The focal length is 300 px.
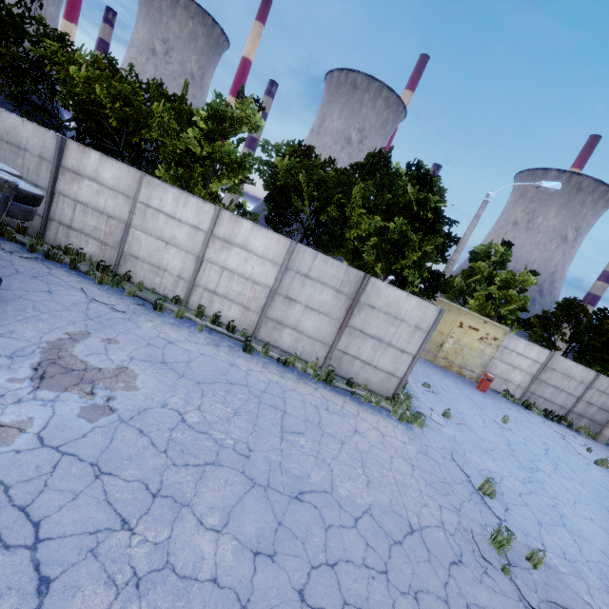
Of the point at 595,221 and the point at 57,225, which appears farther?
the point at 595,221

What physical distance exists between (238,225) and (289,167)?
386 cm

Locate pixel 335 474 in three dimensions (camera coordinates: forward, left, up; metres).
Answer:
(6.27, -0.64, -3.50)

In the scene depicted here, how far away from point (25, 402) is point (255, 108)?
37.2 feet

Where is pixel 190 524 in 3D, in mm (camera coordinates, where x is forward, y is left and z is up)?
(4164, 1555, -3012)

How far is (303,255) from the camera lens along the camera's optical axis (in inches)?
414

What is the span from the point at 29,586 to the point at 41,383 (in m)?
3.26

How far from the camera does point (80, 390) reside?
550 centimetres

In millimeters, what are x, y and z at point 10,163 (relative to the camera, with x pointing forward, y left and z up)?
(10430, 10055, 4840)

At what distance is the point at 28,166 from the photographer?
34.1 ft

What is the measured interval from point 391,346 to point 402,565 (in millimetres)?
6481

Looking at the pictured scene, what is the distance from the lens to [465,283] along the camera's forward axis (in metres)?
34.2

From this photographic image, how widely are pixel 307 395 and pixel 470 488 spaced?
481cm

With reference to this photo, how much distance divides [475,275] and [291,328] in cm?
2783

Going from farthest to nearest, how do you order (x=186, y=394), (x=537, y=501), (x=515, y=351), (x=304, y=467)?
(x=515, y=351), (x=537, y=501), (x=186, y=394), (x=304, y=467)

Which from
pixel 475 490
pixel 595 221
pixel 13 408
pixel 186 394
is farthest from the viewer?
pixel 595 221

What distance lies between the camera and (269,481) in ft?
17.8

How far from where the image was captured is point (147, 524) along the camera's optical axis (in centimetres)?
395

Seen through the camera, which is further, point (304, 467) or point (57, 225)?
point (57, 225)

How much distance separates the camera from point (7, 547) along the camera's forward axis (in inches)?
125

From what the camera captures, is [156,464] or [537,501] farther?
[537,501]

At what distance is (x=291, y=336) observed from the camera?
10.9m

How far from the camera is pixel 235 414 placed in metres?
6.70
